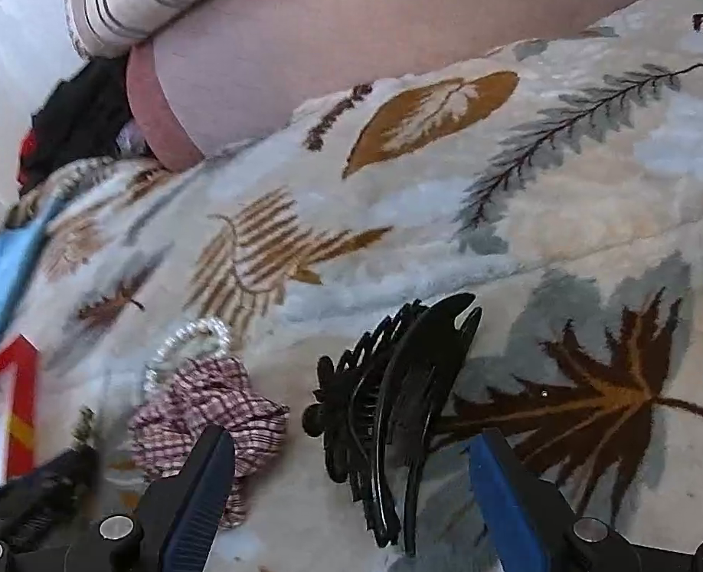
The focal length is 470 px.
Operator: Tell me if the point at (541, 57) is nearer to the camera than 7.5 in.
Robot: no
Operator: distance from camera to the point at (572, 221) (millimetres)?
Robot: 218 mm from the camera.
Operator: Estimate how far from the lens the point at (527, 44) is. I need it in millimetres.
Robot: 394 mm or so.
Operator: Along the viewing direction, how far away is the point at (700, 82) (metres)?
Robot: Estimated at 0.237 m.
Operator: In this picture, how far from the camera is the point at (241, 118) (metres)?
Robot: Roughly 0.546 m from the viewpoint.
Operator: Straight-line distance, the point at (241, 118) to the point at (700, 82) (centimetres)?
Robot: Estimated: 49.0 cm.
